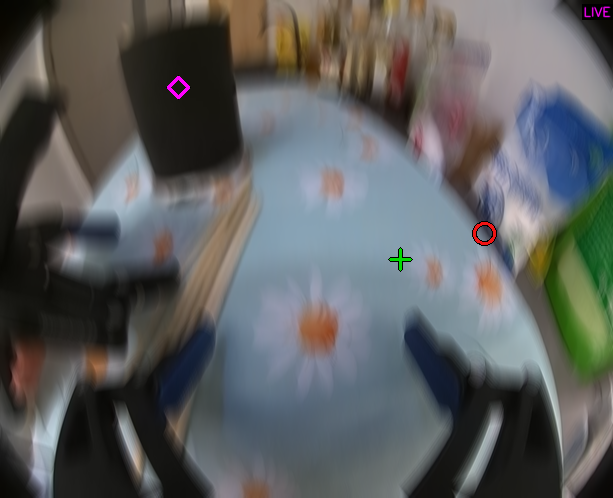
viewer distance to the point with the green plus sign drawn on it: 15.7 cm
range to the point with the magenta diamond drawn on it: 12.6 cm
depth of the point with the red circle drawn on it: 17.6 cm
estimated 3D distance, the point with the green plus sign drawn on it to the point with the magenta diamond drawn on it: 21.1 cm
